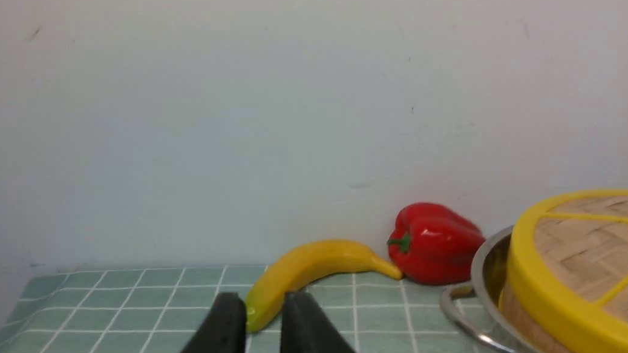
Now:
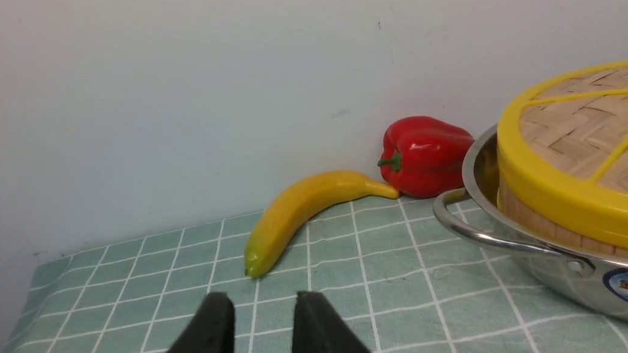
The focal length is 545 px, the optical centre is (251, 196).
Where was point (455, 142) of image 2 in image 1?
[466, 236]
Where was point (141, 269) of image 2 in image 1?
[135, 301]
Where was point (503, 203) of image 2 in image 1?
[505, 307]
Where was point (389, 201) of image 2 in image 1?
[391, 281]
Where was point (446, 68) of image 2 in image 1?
[467, 162]
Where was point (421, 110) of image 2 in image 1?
[435, 197]
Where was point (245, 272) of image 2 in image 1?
hidden
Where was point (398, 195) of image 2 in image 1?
[401, 276]
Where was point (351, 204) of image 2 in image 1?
[353, 277]
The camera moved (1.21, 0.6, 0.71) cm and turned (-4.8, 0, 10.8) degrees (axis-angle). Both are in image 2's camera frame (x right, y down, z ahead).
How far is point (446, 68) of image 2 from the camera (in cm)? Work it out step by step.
Match in image 1: (467, 162)
Lens distortion: small
Without the rotation = (467, 162) rotated by (4.8, 0, -10.8) degrees = (455, 76)
Shift in x = 455 - 446 = 9 px, too small to triangulate
Depth: about 52.5 cm
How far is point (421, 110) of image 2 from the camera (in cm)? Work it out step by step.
Match in image 1: (435, 197)
Lens distortion: small
Without the rotation = (435, 197) rotated by (4.8, 0, -10.8) degrees = (429, 117)
Shift in x = 429 - 421 = 8 px, too small to triangulate
Depth: about 54.5 cm
